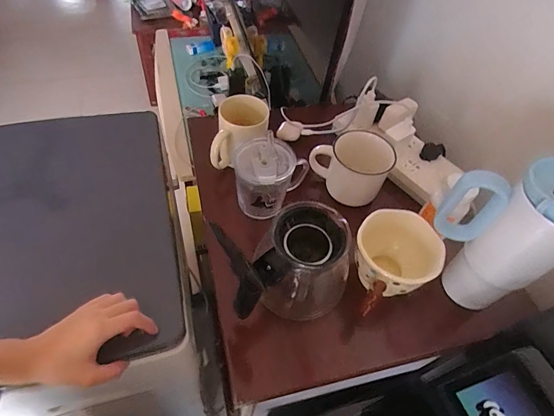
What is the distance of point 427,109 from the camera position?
76.1 cm

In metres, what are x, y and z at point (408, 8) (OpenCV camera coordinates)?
(0.282, -0.429, 0.789)

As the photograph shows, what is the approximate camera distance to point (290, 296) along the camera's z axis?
1.529 ft

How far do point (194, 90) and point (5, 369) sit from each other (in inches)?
42.96

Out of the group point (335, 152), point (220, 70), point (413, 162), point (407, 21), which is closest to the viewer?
point (335, 152)

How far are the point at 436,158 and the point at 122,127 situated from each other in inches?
22.70

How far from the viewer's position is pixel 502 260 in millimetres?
421

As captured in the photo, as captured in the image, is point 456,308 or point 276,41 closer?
point 456,308

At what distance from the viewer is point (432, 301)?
600 millimetres

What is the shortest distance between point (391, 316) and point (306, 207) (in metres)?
0.300

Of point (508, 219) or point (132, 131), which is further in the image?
point (132, 131)

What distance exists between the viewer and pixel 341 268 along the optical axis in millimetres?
471

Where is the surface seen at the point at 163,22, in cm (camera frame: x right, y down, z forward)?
(-54.7, -89.4, 173.8)

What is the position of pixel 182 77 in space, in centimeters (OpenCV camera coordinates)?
(-37.3, -51.6, 143.2)

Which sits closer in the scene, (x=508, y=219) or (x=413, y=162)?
(x=508, y=219)

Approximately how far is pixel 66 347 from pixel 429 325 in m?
0.520

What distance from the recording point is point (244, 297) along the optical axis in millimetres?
412

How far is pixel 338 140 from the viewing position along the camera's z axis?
0.564m

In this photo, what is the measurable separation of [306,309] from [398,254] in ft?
0.485

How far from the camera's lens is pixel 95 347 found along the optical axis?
0.396 m

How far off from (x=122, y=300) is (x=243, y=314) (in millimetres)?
151

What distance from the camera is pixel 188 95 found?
50.44 inches

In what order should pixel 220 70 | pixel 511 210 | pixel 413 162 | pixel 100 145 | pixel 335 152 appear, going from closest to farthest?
pixel 511 210 < pixel 335 152 < pixel 413 162 < pixel 100 145 < pixel 220 70
